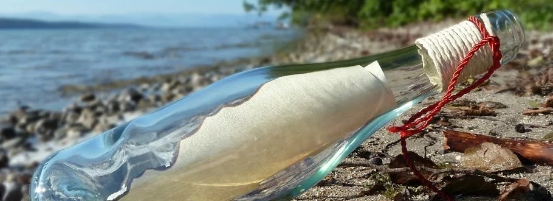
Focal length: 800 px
The estimated depth of the bottle mouth from the camera is 44.6 cm.
The surface at (497, 102) has a depth from the camera of 54.8 cm.
Looking through the camera, the surface at (248, 141) is about 41.1 cm away.
